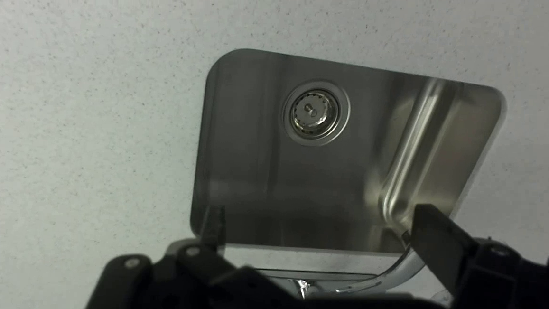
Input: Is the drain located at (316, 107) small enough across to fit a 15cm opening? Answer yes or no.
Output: Yes.
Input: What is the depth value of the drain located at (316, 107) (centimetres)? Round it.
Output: 59cm.
